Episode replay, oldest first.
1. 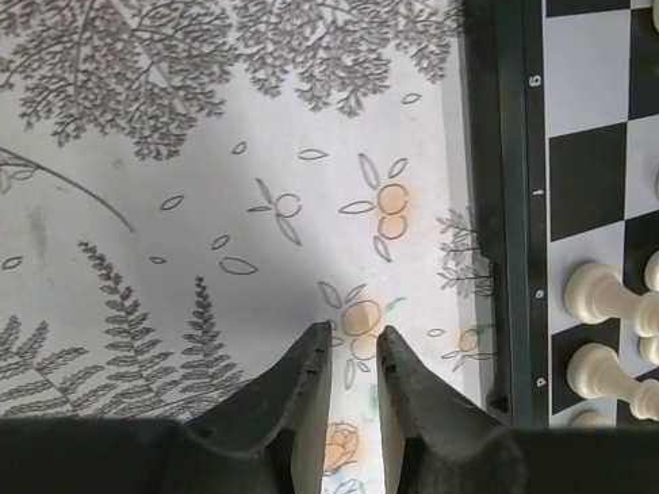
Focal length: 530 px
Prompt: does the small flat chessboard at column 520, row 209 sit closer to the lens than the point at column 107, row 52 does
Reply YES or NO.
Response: NO.

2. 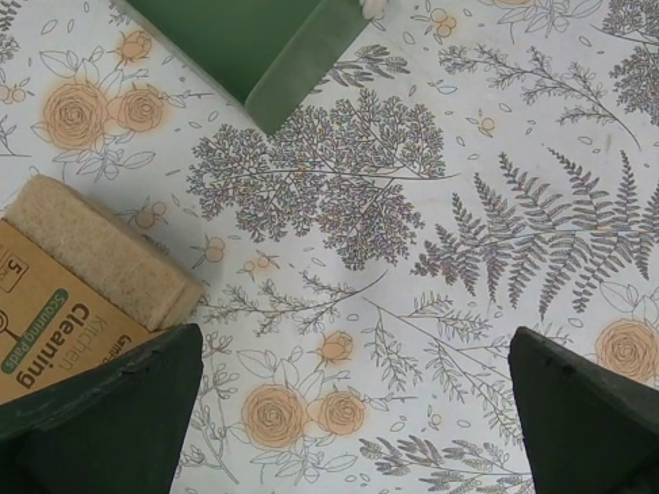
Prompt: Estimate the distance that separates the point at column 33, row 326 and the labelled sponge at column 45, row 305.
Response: 1.3 centimeters.

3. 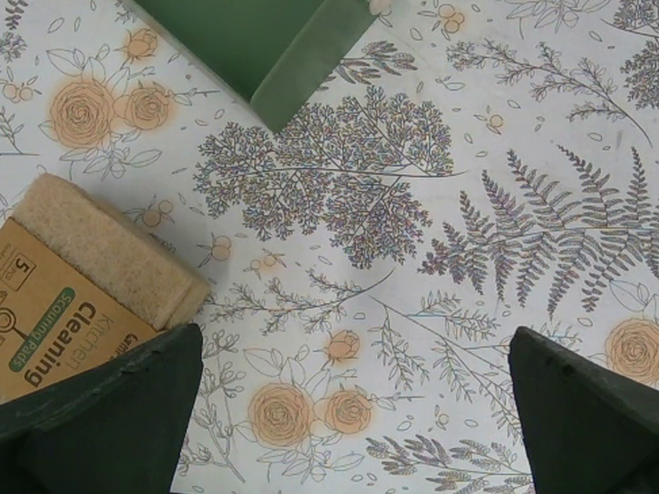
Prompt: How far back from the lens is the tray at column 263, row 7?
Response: 32.5 centimeters.

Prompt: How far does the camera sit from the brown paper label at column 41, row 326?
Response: 27.3 centimeters.

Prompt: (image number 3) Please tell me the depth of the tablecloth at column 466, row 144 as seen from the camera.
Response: 31.0 centimeters.

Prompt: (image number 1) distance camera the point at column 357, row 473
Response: 17.1 centimeters.

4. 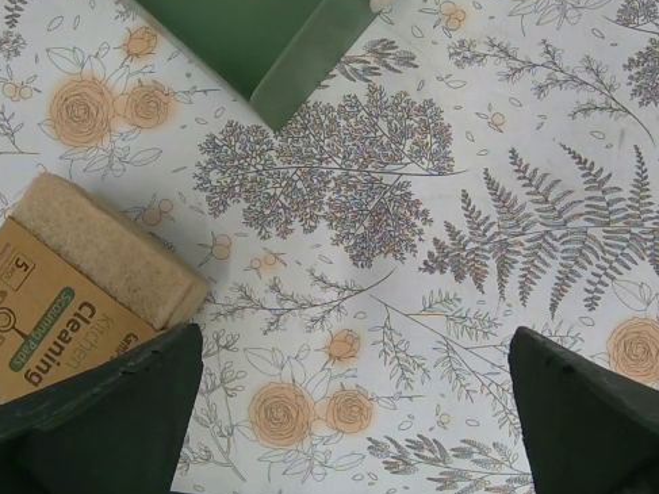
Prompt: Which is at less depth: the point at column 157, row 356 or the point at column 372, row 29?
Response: The point at column 157, row 356.

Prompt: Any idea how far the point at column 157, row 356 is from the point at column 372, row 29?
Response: 25.8 centimeters.

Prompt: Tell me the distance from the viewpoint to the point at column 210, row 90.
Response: 32.5 centimeters.

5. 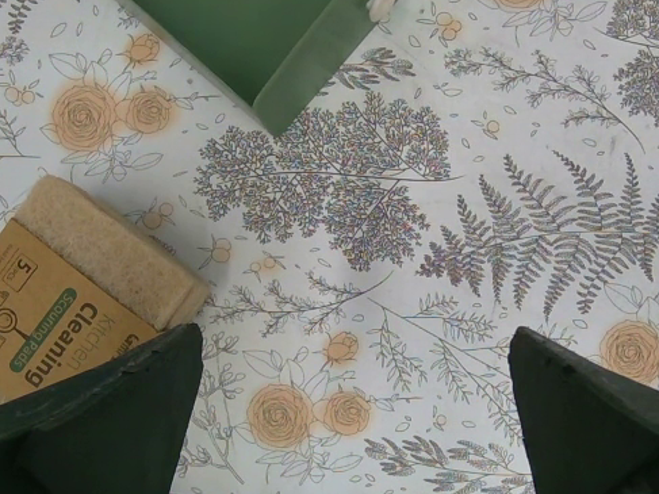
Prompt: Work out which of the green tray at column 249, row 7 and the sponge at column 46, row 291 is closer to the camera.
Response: The sponge.

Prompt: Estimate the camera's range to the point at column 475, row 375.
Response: 30.8 centimeters.

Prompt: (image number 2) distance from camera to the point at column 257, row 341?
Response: 31.7 centimeters.

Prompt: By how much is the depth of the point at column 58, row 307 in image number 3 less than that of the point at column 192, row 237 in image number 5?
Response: 5.4 centimeters.

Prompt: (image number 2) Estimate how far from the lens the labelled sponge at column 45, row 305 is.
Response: 27.2 centimeters.

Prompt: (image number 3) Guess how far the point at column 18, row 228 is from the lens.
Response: 27.9 centimeters.

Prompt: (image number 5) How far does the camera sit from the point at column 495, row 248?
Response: 31.1 centimeters.

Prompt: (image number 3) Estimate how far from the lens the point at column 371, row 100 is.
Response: 31.7 centimeters.

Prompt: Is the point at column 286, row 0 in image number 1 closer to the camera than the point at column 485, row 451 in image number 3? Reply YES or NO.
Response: YES.

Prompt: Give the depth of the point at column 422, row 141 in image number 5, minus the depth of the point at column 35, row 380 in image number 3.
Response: 4.8 centimeters.

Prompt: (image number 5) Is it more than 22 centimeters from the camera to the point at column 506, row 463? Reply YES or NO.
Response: YES.

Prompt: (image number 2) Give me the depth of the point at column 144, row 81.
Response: 33.1 centimeters.

